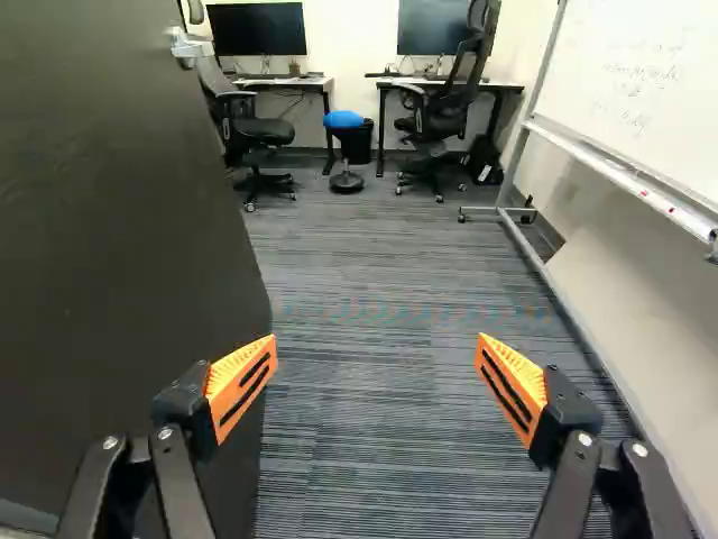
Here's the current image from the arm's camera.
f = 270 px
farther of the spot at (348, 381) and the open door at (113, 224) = The spot at (348, 381).
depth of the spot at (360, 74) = 2.637m.
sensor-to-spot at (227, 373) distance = 0.136m.
